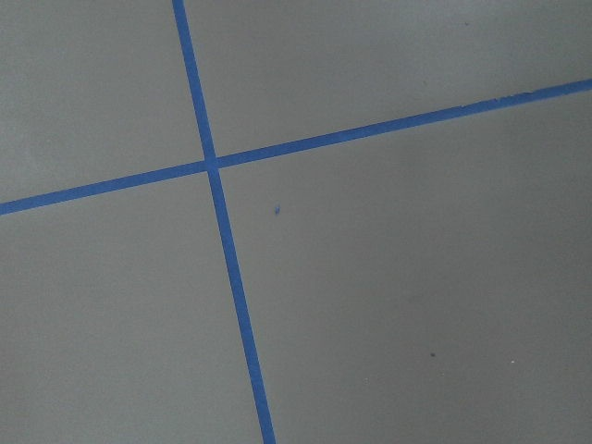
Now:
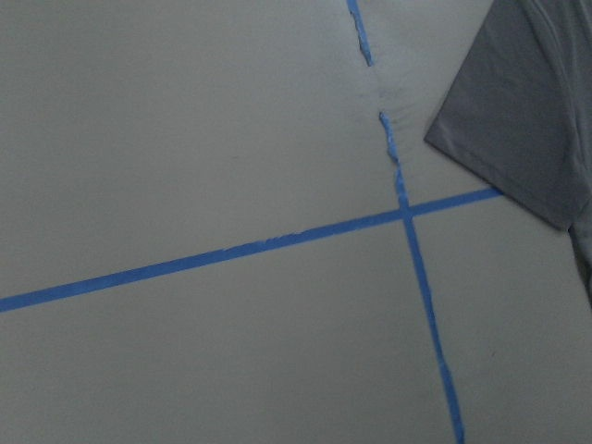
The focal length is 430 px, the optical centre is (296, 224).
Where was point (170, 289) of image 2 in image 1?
[414, 142]
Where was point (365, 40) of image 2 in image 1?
out of view
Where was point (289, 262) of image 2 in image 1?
[521, 120]
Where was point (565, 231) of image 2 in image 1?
out of view
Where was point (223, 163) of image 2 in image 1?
[456, 29]
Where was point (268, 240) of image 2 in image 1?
[500, 100]
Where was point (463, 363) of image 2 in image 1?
out of view
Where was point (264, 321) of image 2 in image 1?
[498, 173]
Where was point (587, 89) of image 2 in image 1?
out of view
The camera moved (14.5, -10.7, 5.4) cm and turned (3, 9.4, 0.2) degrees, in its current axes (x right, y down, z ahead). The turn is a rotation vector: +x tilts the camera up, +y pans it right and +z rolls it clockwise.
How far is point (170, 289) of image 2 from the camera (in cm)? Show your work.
In image 1: (414, 142)
Lens distortion: small
Corrected for the turn = (414, 142) rotated by (-3, -9.4, -0.2) degrees = (340, 167)
Shift in x = 340 - 170 = 170 px
Pixels from centre = 340 - 296 = 44 px
Depth = (focal length × move right - pixels from centre × move ahead) / shift = (430 × 14.5 - 44 × 5.4) / 170 = (6235 - 237.6) / 170 = 5997.4 / 170 = 35.3 cm
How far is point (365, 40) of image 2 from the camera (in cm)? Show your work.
In image 1: out of view, so can't triangulate
Depth ≈ 41.9 cm
